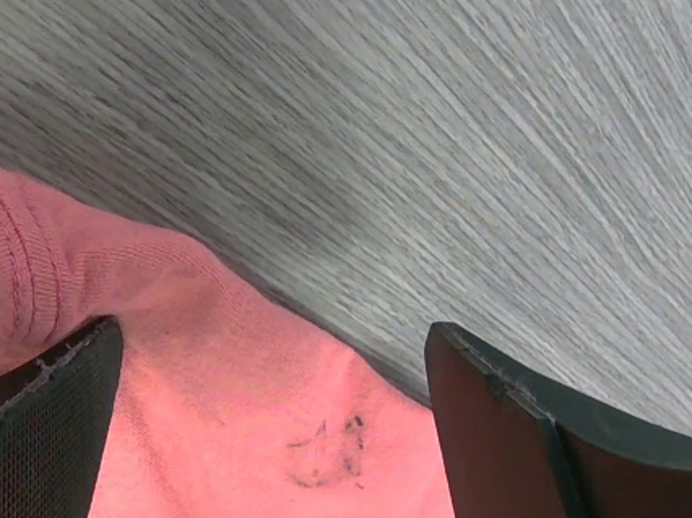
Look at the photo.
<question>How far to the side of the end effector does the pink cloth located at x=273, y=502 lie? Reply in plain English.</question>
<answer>2 millimeters to the left to line up with the pink cloth.</answer>
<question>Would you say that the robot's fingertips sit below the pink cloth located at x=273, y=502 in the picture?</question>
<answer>No.</answer>
